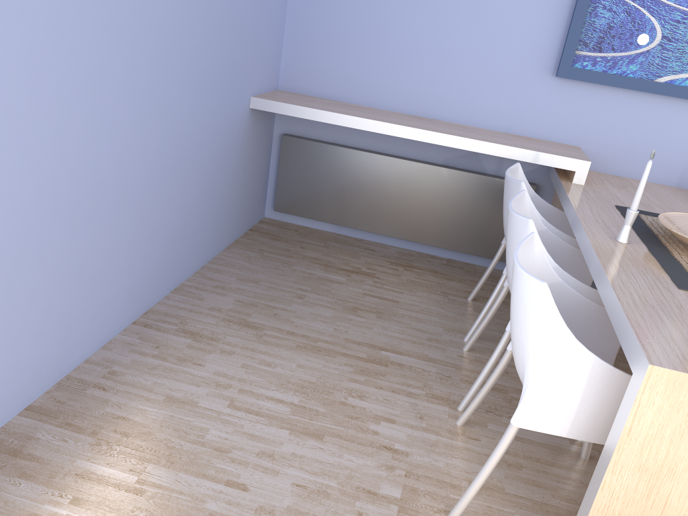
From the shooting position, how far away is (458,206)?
3610mm

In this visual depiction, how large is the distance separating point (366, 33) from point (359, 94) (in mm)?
347

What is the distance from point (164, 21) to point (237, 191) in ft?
4.15

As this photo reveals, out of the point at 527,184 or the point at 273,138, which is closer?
the point at 527,184

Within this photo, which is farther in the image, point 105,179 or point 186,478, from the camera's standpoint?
point 105,179

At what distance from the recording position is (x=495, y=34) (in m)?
3.32

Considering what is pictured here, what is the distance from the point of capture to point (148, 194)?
95.4 inches

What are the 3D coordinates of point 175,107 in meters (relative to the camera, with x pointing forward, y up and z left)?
(2.48, 0.63, 0.70)

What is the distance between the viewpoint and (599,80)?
321cm

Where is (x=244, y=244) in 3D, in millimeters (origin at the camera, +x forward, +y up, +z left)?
(3511, 77, 588)

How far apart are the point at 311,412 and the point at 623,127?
95.4 inches

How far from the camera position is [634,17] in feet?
10.1

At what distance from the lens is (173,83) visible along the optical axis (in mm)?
2418

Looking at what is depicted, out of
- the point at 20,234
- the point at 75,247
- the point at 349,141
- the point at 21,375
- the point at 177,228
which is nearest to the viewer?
the point at 20,234

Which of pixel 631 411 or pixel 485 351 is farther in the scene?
pixel 485 351

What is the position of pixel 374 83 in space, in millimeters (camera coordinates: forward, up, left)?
(3553, 1040, -182)

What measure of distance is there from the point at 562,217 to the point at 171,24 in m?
2.01

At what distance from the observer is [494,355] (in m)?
2.22

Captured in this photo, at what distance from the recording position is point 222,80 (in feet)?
9.39

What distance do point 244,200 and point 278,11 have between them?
110cm

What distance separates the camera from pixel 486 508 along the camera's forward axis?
1.85m

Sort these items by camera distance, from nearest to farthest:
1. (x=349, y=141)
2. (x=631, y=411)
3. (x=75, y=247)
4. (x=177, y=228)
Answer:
(x=631, y=411)
(x=75, y=247)
(x=177, y=228)
(x=349, y=141)

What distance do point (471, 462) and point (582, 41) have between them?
2.32 m
